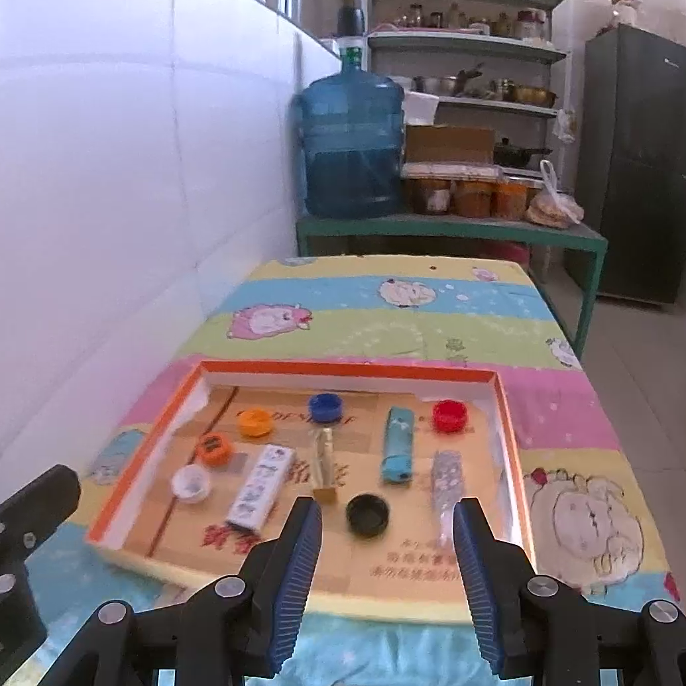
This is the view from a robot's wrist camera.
need width of the black bottle cap seen at (x=366, y=512)
Report lengths in meters. Just about 0.029 meters.
Checking: how far is the teal lighter from my camera right now (meters)? Around 0.299 meters.
From where this photo was taken, how far away is the black bottle cap seen at (x=366, y=512) (meters)? Roughly 0.276 meters from the viewpoint.
How far into the scene is the red bottle cap seen at (x=451, y=413), counting from the camera (meters)? The red bottle cap seen at (x=451, y=413) sits about 0.370 meters away.
